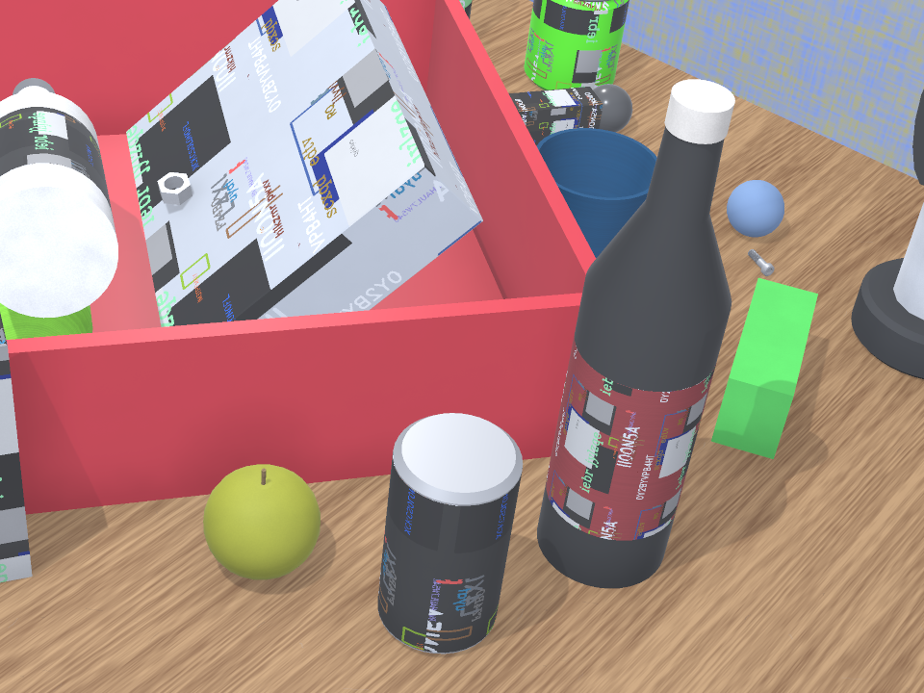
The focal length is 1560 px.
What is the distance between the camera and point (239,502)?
The camera is separated from point (239,502) by 0.836 m.
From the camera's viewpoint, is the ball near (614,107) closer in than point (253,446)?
no
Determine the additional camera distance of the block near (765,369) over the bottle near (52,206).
In this image, the block near (765,369) is behind the bottle near (52,206) by roughly 0.139 m.
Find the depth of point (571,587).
The depth at point (571,587) is 0.888 m.
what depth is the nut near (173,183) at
The nut near (173,183) lies at roughly 1.019 m from the camera.
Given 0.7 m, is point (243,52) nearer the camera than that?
no
